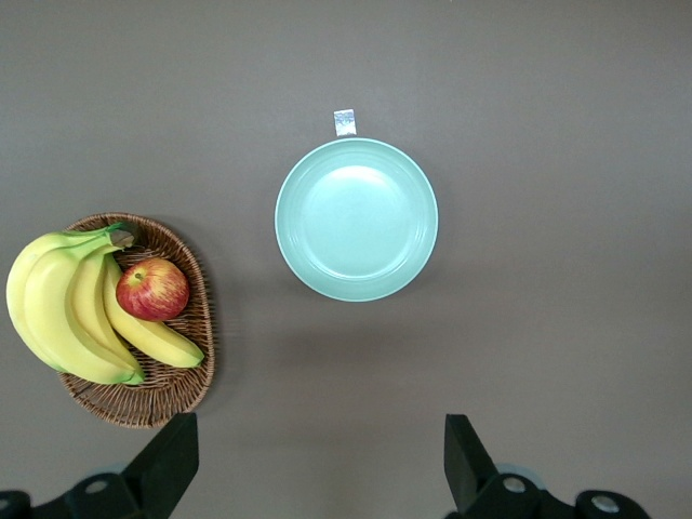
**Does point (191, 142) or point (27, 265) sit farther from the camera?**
point (191, 142)

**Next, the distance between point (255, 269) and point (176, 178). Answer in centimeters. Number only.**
15.0

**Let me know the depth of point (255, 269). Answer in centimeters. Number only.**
54.2

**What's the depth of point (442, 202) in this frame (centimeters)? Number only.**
52.8

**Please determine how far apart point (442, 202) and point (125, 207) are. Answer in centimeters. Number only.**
40.2

